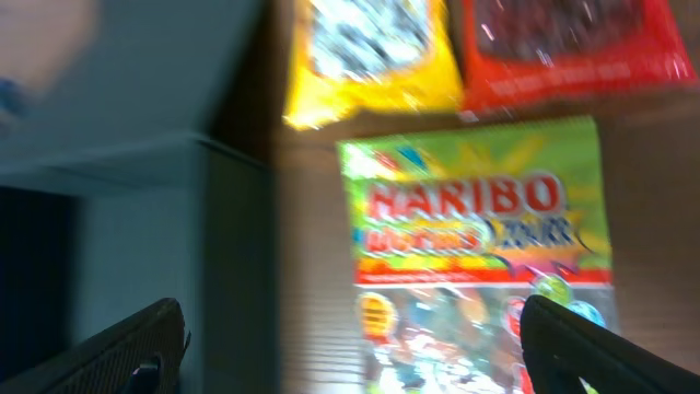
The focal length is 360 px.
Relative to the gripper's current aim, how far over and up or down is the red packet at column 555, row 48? Right by 10.9 cm, up by 6.5 cm
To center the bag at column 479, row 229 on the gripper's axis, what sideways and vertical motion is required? Right by 7.3 cm, down by 2.8 cm
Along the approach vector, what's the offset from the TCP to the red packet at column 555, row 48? 12.9 cm
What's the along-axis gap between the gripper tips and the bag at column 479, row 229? 10.0 cm
